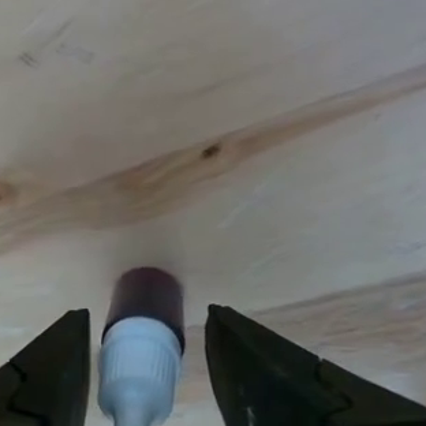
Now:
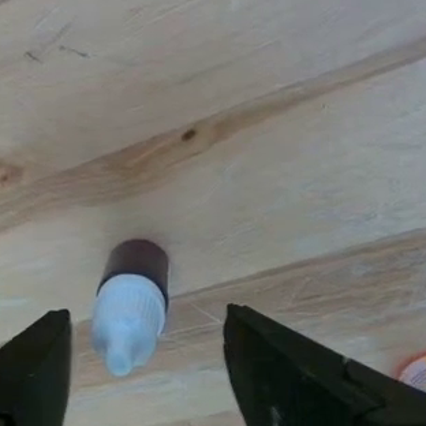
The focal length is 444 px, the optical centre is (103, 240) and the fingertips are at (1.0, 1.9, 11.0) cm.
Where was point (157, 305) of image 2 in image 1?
[172, 354]
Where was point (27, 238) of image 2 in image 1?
[26, 262]
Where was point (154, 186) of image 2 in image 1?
[170, 208]
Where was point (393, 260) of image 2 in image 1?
out of view
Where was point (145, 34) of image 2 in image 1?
[160, 34]
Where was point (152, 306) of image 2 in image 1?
[167, 357]
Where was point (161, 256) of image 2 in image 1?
[176, 287]
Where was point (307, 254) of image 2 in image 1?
[343, 285]
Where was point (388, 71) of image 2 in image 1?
out of view
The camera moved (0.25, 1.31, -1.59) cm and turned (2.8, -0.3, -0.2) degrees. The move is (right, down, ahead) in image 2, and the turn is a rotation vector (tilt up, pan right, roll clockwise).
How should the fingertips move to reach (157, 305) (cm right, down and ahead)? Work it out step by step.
In image 1: (172, 354)
Lens distortion: small
Corrected for the turn = (172, 354) rotated by (-2.8, 0.3, 0.2) degrees = (175, 378)
Shift in y = 378 − 305 = 73 px
Pixels from centre = 378 − 240 = 138 px
Depth = (focal length × move down − pixels from centre × move ahead) ÷ shift = (444 × 1.31 − 138 × (-1.59)) ÷ 73 = (581.64 − (-219.42)) ÷ 73 = 801.06 ÷ 73 = 11.0 cm
Right of the camera = (x − centre x) × depth ÷ focal length = (157 − 103) × 11.0 ÷ 444 = 1.3 cm
Down from the camera = (y − centre y) × depth ÷ focal length = (305 − 240) × 11.0 ÷ 444 = 1.6 cm
From the fingertips = (right, down, depth) − fingertips = (1.3, 1.6, 11.0) − (1.0, 1.9, 11.0) = (0.3, -0.3, 0.0) cm
Would closing now pinch that exact spot? yes
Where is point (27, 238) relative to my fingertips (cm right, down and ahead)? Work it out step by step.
In image 1: (26, 262)
Lens distortion: small
Corrected for the turn = (26, 262) rotated by (-2.8, 0.3, 0.2) degrees = (28, 284)
Shift in y = 284 − 238 = 46 px
Pixels from centre = 284 − 240 = 44 px
Depth = (focal length × move down − pixels from centre × move ahead) ÷ shift = (444 × 1.31 − 44 × (-1.59)) ÷ 46 = (581.64 − (-69.96)) ÷ 46 = 651.6 ÷ 46 = 14.2 cm
Right of the camera = (x − centre x) × depth ÷ focal length = (27 − 103) × 14.2 ÷ 444 = -2.4 cm
Down from the camera = (y − centre y) × depth ÷ focal length = (238 − 240) × 14.2 ÷ 444 = -0.1 cm
From the fingertips = (right, down, depth) − fingertips = (-2.4, -0.1, 14.2) − (1.0, 1.9, 11.0) = (-3.4, -2.0, 3.2) cm
Would closing now pinch that exact spot? no
